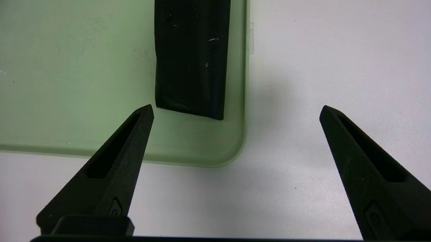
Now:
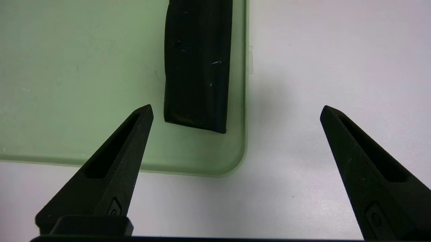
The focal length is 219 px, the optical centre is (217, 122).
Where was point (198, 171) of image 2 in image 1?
[193, 161]
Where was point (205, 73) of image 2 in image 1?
[200, 51]
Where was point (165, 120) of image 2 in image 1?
[157, 105]
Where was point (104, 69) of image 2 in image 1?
[89, 49]
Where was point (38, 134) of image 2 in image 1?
[19, 121]
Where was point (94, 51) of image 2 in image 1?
[77, 29]
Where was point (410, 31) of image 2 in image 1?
out of view
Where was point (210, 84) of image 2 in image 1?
[206, 65]
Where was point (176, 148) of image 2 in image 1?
[169, 136]
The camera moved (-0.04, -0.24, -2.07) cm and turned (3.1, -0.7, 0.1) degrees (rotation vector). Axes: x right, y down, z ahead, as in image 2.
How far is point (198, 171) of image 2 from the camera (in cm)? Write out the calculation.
Match in image 1: (193, 161)
Lens distortion: small
Without the rotation = (193, 161) rotated by (-3.1, 0.7, -0.1) degrees = (196, 173)
Disparity in x = 196 - 198 = -2 px, too small to triangulate
Estimated depth: about 24.7 cm
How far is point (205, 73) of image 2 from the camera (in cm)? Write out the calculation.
Match in image 1: (200, 51)
Lens distortion: small
Without the rotation = (200, 51) rotated by (-3.1, 0.7, -0.1) degrees = (203, 64)
Disparity in y = 64 - 73 = -9 px, too small to triangulate
Estimated depth: about 20.2 cm
